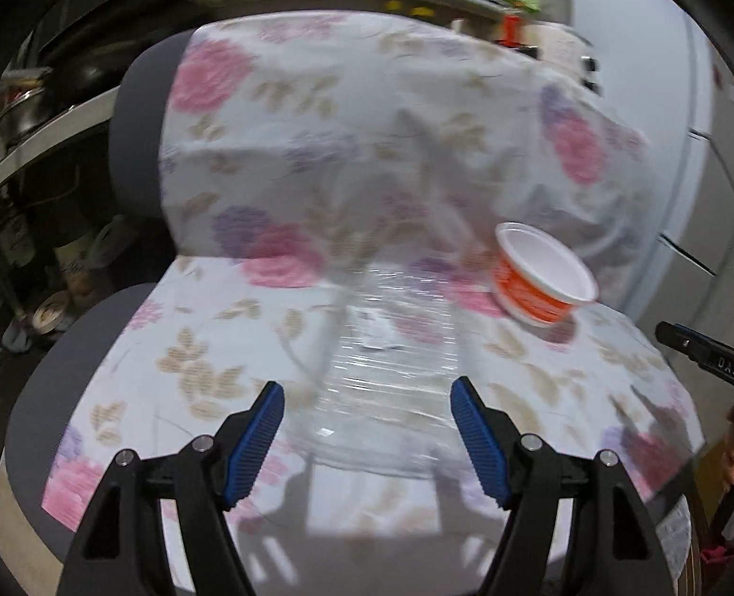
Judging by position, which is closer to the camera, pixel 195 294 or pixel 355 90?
pixel 355 90

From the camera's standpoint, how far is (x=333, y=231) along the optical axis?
328 mm

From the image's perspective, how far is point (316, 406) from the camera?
197 millimetres

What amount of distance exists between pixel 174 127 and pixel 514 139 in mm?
406

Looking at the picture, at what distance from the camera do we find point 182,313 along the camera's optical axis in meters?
0.27

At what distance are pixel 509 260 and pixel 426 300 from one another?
106mm

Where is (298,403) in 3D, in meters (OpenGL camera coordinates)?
(-0.050, -0.076, -0.198)

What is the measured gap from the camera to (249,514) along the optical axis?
12.6 cm

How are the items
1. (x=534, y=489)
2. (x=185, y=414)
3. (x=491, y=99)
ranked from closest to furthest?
1. (x=534, y=489)
2. (x=185, y=414)
3. (x=491, y=99)

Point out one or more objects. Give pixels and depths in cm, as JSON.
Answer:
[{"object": "white label", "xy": [374, 330], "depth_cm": 27.0}]

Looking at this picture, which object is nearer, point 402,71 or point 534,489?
point 534,489

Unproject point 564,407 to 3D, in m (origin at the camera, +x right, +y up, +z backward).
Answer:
(0.183, -0.099, -0.210)

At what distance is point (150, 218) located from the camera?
0.30 m

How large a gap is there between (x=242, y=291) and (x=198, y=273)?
7.8 cm

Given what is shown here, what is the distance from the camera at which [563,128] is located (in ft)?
0.94

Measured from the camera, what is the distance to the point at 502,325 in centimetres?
30.2

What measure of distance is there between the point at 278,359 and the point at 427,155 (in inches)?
10.08

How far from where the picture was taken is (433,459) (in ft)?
0.54
